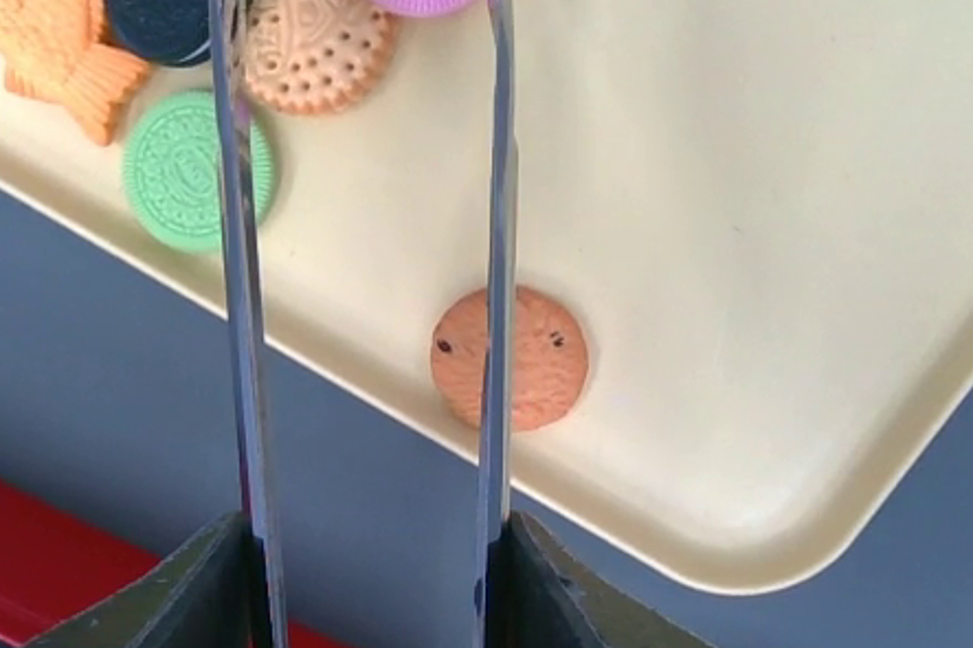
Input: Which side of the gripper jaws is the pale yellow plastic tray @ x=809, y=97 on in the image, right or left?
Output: right
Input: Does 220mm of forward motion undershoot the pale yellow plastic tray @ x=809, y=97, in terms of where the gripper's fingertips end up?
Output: No.
